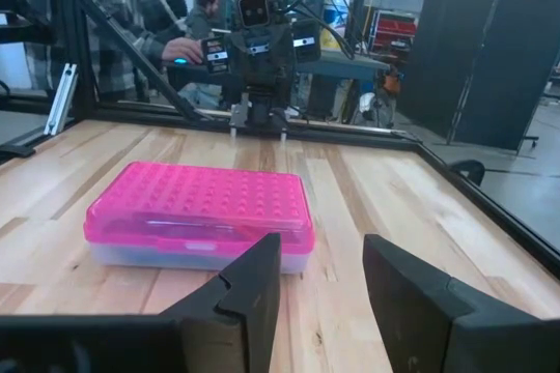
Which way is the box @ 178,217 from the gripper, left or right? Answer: left
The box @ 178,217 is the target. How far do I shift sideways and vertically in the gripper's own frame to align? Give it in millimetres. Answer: 111 millimetres to the left; 74 millimetres down
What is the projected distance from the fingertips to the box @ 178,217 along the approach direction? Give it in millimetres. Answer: 177 millimetres
